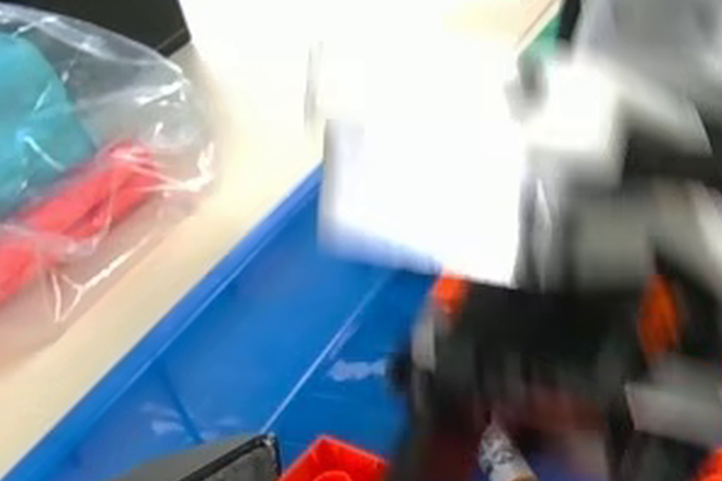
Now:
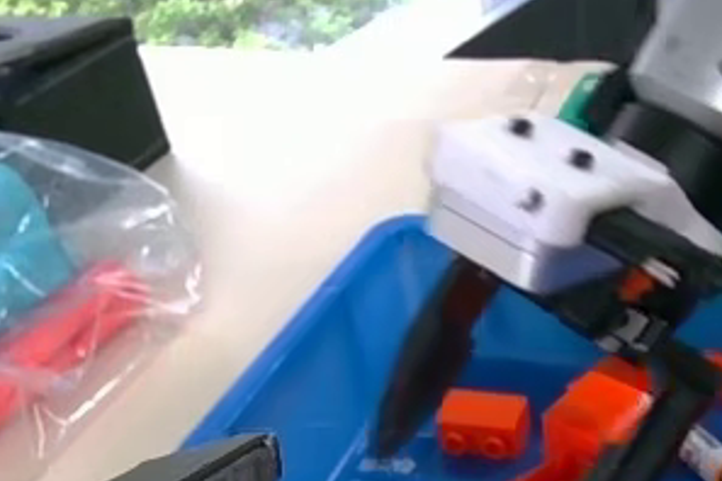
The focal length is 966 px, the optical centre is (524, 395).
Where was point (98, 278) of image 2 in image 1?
[114, 153]
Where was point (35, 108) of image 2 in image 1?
out of view
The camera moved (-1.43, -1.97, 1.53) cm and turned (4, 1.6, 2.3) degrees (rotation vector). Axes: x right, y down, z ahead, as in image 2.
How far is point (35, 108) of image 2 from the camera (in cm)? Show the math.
Match in image 1: out of view, so can't triangulate
Depth ≈ 49.8 cm
